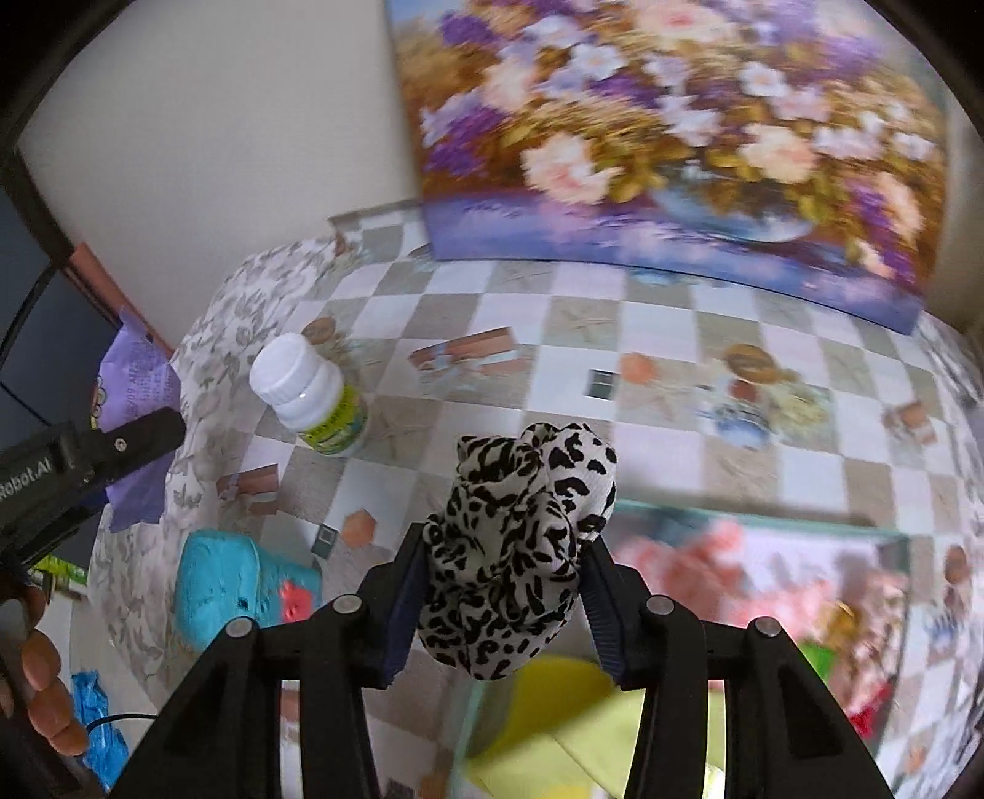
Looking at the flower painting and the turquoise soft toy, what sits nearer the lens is the turquoise soft toy.
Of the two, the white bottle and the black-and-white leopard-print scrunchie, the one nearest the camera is the black-and-white leopard-print scrunchie.
